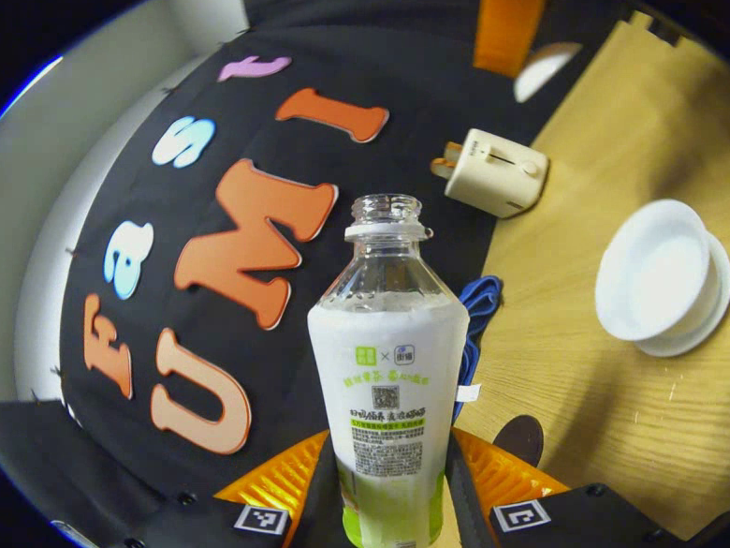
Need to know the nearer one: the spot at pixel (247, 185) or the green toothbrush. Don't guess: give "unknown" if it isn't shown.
unknown
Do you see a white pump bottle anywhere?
No
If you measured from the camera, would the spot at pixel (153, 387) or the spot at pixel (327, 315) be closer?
The spot at pixel (327, 315)
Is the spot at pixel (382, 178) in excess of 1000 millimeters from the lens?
No
